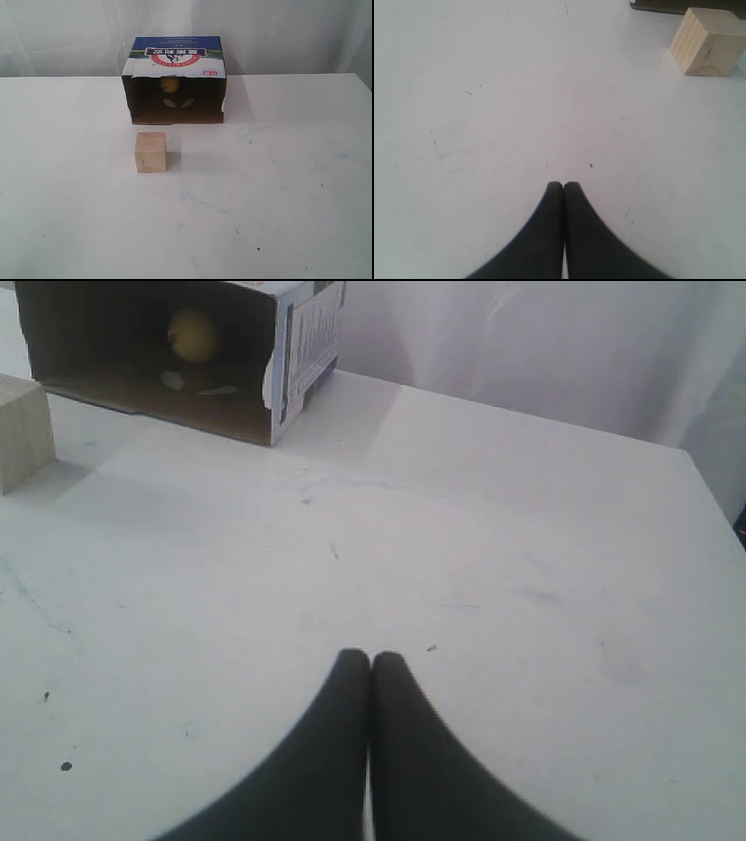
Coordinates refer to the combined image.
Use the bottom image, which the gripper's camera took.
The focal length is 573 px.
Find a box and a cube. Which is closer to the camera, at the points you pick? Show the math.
Box: pixel (307, 334), depth ≈ 54.0 cm
Cube: pixel (22, 430), depth ≈ 41.9 cm
Depths: 41.9 < 54.0
Closer to the camera: cube
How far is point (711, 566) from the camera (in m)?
0.48
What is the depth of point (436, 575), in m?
0.42
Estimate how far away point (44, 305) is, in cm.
52.3
